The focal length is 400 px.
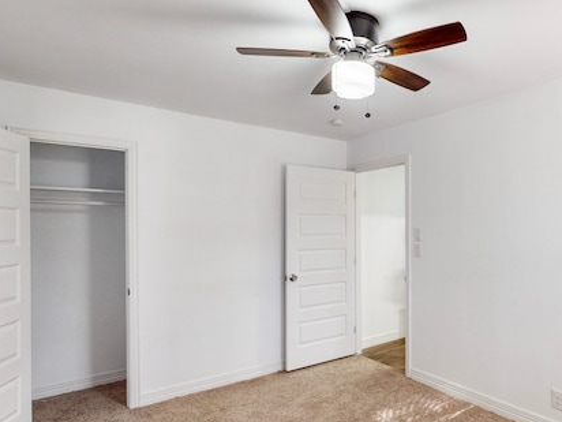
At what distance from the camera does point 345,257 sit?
4.24 metres

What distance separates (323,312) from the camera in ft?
13.4

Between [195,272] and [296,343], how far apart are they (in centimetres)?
123

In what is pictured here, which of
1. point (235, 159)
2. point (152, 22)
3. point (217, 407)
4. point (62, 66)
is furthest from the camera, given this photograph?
point (235, 159)

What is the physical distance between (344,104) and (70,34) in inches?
72.7

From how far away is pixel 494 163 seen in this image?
2.91 m

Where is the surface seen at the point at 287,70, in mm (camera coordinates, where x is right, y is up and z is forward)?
(51, 873, 2531)

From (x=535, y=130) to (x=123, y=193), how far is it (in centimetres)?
344

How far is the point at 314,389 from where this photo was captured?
3404mm

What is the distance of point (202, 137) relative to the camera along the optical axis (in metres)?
3.63

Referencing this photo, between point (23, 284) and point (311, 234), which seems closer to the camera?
point (23, 284)

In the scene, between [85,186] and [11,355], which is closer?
[11,355]

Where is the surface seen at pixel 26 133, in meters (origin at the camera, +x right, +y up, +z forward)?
(-1.73, 0.53, 2.99)

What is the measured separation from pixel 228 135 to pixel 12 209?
1.72 m

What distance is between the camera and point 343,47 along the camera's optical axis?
5.98 feet

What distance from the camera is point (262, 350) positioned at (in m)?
3.85

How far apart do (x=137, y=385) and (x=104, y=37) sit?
2509mm

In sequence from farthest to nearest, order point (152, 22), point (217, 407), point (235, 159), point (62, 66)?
point (235, 159) > point (217, 407) > point (62, 66) > point (152, 22)

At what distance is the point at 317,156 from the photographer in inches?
167

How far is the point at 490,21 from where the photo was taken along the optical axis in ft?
6.10

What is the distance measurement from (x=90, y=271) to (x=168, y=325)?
0.96 metres

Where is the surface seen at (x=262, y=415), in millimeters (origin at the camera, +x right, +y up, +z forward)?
(-127, -1539, 2975)

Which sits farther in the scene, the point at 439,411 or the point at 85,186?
the point at 85,186
